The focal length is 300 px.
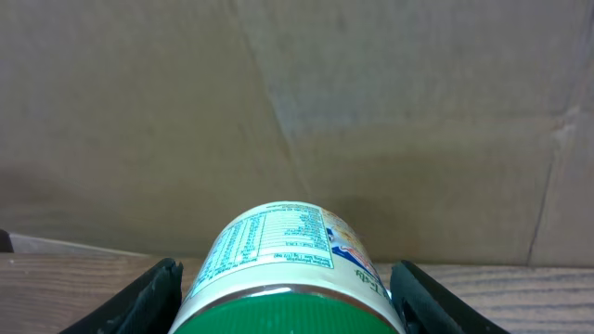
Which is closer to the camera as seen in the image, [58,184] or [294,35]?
[294,35]

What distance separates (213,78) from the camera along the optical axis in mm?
182

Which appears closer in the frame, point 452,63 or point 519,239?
point 452,63

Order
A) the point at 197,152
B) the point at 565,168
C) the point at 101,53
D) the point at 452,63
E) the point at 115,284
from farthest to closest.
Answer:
the point at 115,284 → the point at 197,152 → the point at 101,53 → the point at 565,168 → the point at 452,63

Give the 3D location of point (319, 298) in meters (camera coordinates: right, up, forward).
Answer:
(0.005, -0.029, 0.064)

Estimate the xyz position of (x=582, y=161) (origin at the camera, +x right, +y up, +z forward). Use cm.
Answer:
(15.2, 0.2, 15.7)

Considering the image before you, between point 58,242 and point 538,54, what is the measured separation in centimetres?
57.1

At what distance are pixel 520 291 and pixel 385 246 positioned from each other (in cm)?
9.1

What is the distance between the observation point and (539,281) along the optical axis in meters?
0.201

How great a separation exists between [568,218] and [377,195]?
11.4 centimetres

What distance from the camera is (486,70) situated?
14.0cm

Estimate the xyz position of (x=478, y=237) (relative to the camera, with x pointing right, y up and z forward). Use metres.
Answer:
(0.130, -0.051, 0.211)

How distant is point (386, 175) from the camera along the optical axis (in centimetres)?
19.7

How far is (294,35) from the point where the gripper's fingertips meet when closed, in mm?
116

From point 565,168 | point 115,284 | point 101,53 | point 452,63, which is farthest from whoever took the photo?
point 115,284

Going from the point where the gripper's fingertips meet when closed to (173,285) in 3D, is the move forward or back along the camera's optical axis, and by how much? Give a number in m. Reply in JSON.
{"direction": "back", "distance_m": 0.017}

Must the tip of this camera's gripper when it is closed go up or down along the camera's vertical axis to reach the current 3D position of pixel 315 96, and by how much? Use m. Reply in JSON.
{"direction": "up", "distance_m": 0.074}

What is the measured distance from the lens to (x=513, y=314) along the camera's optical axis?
0.192 metres

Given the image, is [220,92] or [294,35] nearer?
[294,35]

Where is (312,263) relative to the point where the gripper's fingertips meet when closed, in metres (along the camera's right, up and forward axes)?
(0.005, 0.011, -0.021)

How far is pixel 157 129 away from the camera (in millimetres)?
226

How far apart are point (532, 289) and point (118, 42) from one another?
311 mm

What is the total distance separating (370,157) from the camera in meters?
0.190

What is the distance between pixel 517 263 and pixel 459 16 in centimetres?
18.7

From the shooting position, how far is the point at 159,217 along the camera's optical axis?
0.311 m

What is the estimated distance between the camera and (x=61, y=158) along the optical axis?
0.293 metres

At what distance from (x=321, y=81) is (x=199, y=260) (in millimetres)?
260
